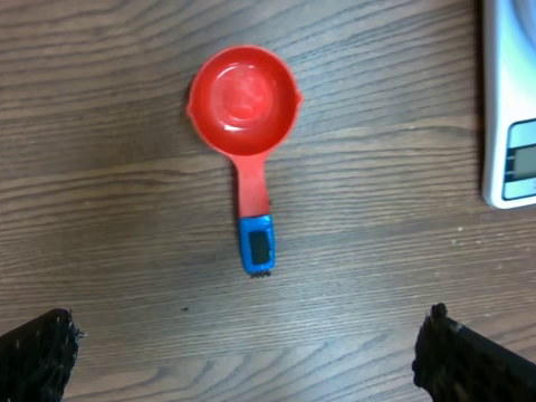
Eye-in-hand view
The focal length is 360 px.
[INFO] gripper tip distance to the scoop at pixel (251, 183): 5.6 in
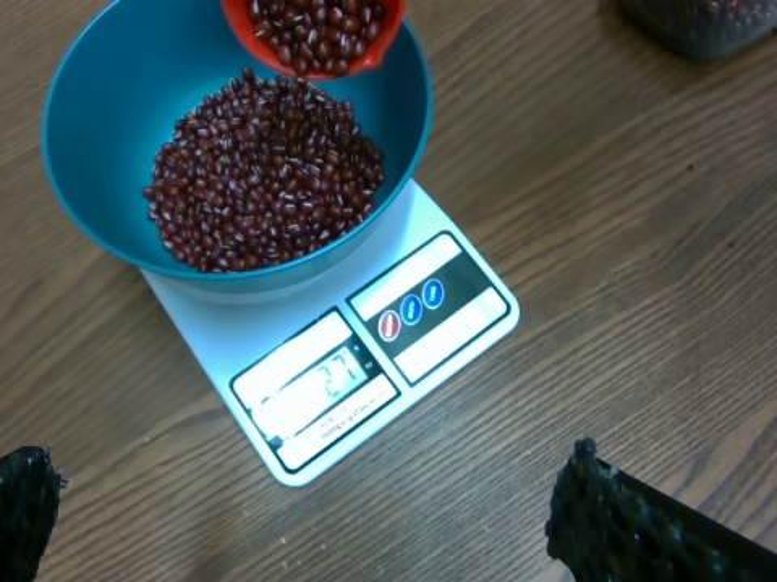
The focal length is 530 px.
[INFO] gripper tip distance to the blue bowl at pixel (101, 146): 8.6 in
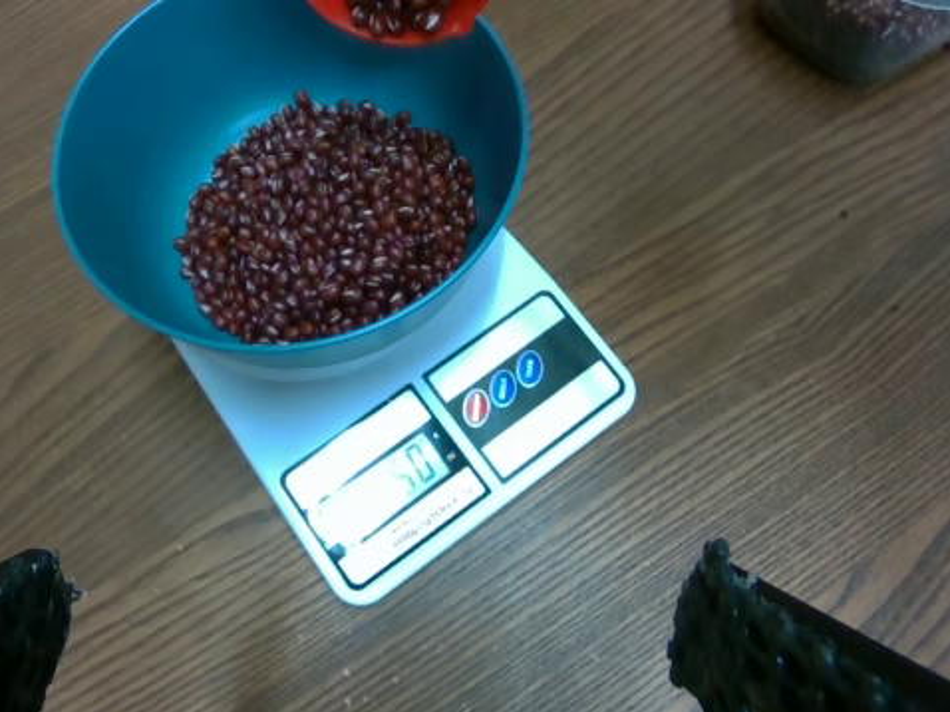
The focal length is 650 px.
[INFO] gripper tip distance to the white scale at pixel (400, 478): 6.7 in
